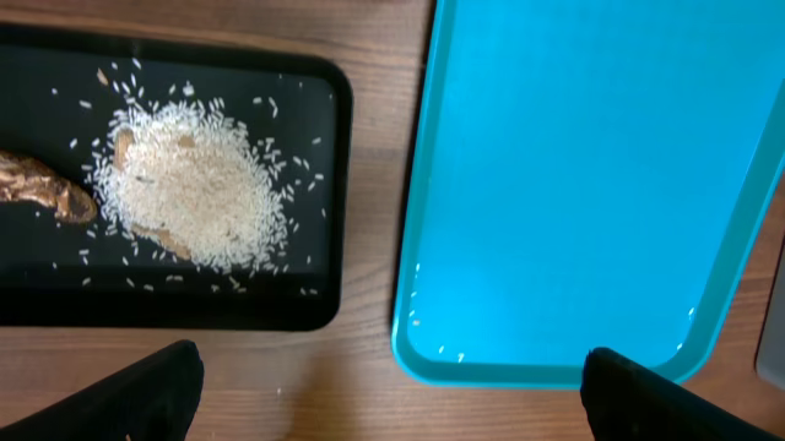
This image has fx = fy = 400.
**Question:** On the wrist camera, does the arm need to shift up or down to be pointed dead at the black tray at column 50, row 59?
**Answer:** up

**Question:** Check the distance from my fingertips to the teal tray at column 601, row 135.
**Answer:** 11 inches

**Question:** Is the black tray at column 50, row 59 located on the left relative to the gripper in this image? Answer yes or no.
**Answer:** yes

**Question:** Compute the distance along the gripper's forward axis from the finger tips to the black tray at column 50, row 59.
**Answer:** 8 inches

